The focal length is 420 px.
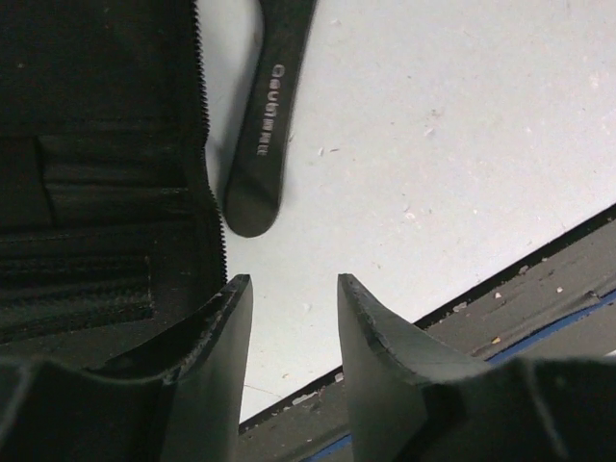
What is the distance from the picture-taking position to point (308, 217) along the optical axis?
168mm

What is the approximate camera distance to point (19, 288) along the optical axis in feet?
0.430

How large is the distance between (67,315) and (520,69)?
0.182 meters

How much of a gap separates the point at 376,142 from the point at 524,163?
0.069 metres

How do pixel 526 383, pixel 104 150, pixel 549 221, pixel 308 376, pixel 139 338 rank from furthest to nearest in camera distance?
pixel 308 376, pixel 549 221, pixel 139 338, pixel 104 150, pixel 526 383

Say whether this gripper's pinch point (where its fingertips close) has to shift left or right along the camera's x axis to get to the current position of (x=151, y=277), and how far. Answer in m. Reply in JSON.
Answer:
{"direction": "left", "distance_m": 0.050}

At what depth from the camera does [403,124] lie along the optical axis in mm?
153

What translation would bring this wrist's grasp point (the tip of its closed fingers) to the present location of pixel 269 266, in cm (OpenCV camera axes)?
(-1.1, -0.4, 2.8)

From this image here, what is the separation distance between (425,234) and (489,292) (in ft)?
0.196

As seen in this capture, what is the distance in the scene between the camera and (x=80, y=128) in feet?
0.398

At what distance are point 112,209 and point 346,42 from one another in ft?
0.309

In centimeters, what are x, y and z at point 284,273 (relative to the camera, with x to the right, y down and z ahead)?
(-1.0, 1.9, 18.2)

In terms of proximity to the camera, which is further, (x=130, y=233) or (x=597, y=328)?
(x=597, y=328)

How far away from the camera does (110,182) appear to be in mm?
132

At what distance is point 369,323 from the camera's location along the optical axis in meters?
0.096

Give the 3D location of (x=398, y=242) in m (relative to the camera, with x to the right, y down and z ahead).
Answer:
(0.040, 0.005, 0.186)

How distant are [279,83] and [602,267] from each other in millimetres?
203

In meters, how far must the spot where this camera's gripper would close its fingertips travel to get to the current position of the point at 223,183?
0.045

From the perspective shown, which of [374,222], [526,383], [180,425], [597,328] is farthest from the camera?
[597,328]

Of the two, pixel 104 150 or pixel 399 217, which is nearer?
pixel 104 150

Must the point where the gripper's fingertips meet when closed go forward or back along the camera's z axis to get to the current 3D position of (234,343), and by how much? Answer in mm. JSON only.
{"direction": "back", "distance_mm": 41}

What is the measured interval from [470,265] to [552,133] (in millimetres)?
69

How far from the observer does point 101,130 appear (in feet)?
0.405

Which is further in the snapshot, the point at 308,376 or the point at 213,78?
the point at 308,376

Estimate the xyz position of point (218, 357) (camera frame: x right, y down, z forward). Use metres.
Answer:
(-0.019, 0.027, 0.088)

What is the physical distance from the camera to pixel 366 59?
13.7cm

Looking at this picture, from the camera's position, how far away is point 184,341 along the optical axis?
85 mm
